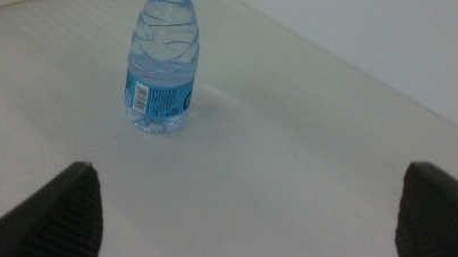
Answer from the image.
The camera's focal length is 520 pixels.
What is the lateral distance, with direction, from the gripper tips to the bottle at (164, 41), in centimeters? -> 6.0 cm left
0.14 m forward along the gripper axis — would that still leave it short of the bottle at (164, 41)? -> yes
